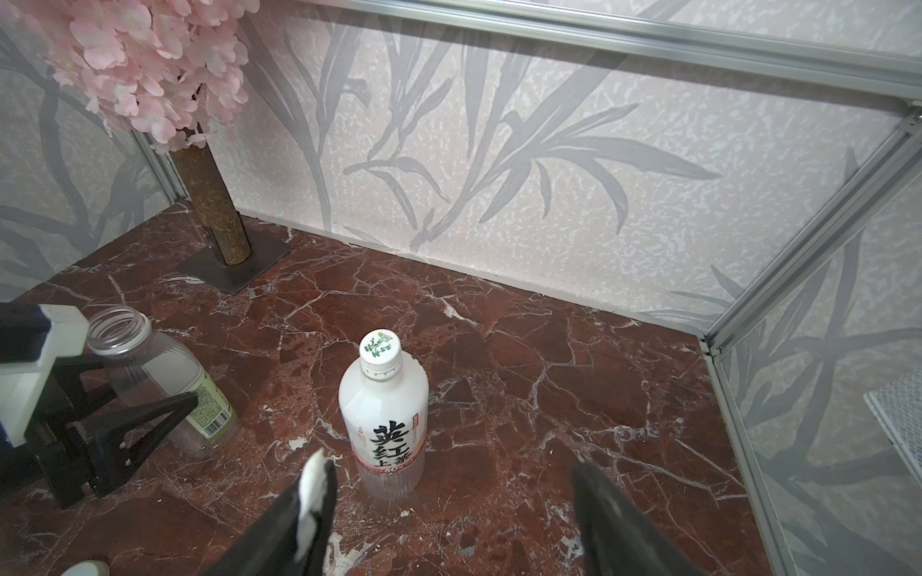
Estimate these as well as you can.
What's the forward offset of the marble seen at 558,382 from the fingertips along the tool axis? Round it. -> 32 cm
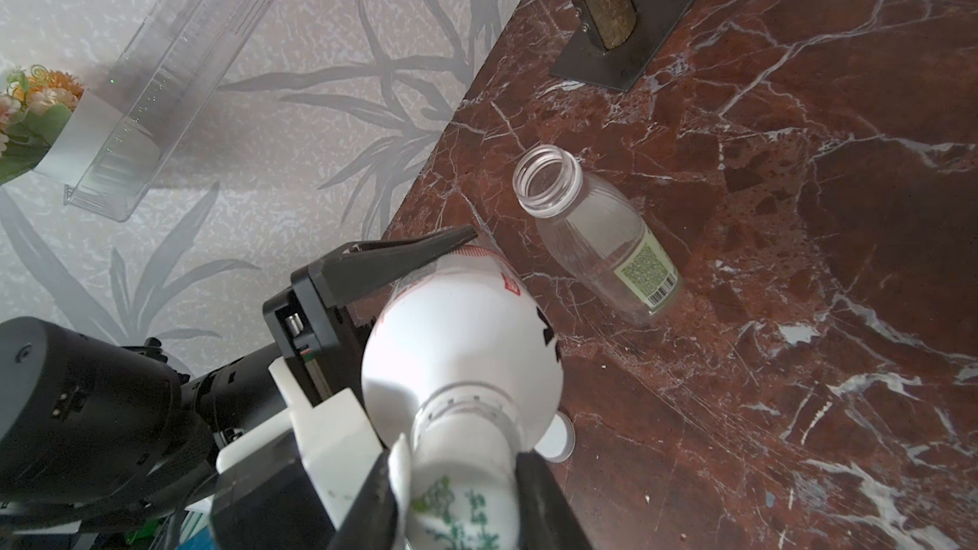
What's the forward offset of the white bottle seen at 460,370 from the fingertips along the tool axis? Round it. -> 3 cm
